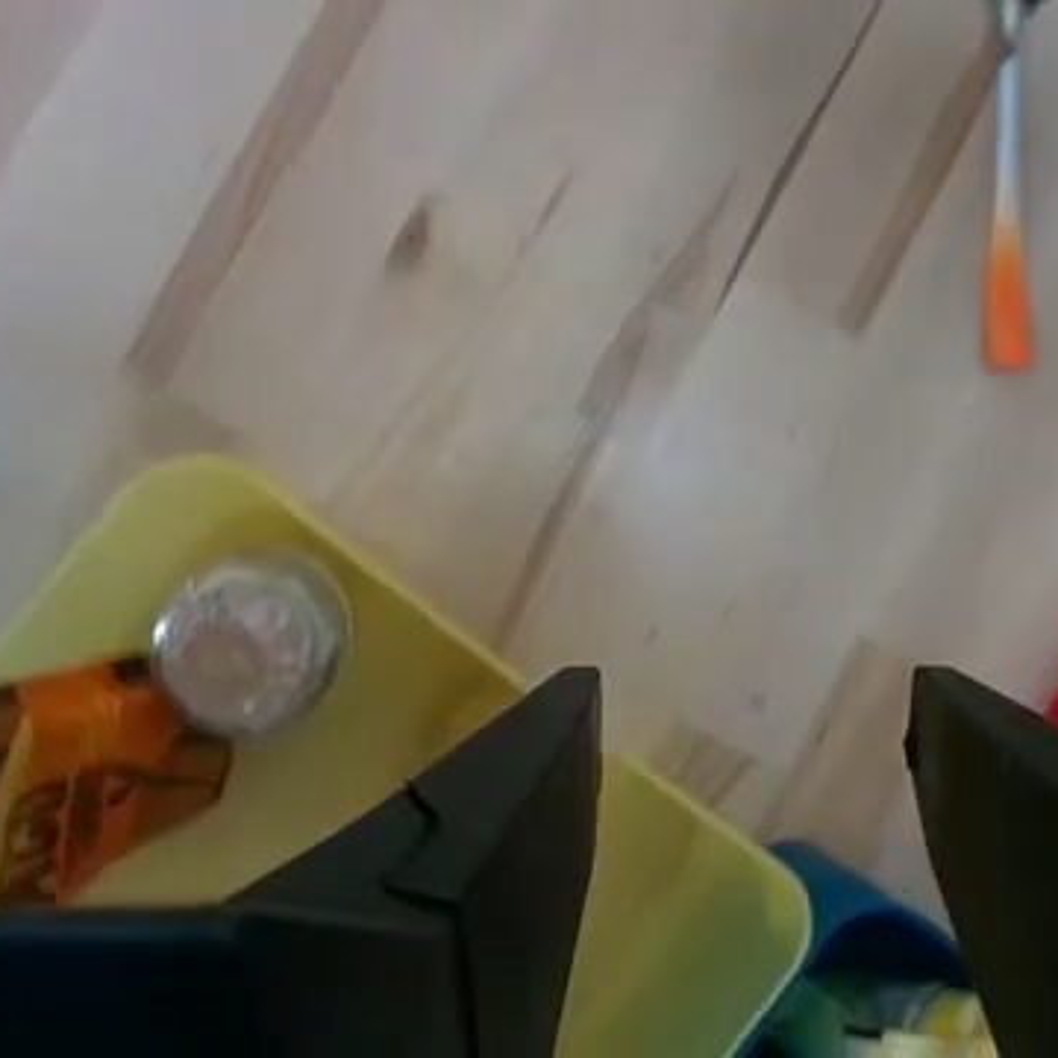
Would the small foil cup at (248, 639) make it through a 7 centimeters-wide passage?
yes
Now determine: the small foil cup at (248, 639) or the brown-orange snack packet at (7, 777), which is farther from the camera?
Farther: the small foil cup
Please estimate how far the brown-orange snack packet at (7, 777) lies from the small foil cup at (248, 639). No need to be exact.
Around 5 centimeters.
